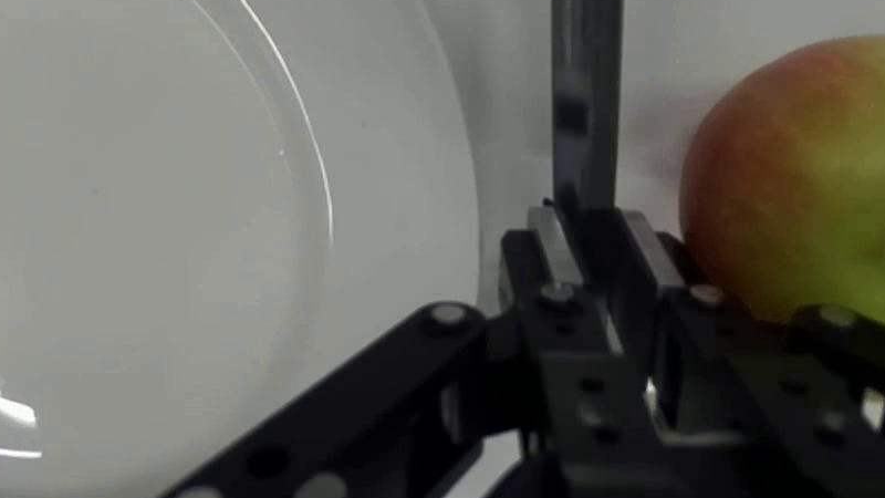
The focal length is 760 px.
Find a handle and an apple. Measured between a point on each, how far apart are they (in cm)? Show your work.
Handle: at (589, 49), depth ≈ 16.5 cm
Apple: at (882, 203), depth ≈ 12.7 cm
Gap in the image plane ≈ 5.2 cm
Depth gap = 16.5 − 12.7 = 3.8 cm
Total distance = √(gap in the image plane² + depth gap²) = √(5.2² + 3.8²) = 6.4 cm
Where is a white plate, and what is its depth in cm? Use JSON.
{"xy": [395, 214], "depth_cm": 19.6}
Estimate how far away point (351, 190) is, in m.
0.195
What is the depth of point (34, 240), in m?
0.205
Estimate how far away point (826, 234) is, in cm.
13.1
